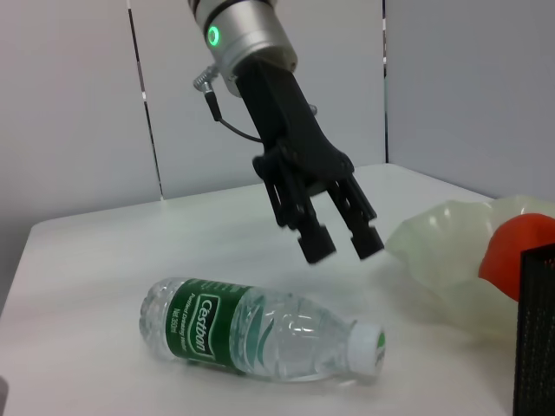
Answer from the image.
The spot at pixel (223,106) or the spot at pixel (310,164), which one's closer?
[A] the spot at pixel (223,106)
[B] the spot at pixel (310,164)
B
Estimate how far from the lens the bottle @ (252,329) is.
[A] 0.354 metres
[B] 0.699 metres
A
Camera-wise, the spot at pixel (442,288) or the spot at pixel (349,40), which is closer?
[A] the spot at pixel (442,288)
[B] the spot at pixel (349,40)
A
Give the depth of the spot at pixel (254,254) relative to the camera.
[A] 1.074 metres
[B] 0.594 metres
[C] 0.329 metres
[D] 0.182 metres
B
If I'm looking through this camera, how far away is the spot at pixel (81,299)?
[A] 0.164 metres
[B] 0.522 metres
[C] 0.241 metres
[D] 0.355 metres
B
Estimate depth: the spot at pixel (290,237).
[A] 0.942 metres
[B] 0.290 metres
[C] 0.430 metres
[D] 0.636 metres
D
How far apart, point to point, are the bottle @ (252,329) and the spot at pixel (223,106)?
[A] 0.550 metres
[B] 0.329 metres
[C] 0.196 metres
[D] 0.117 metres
A
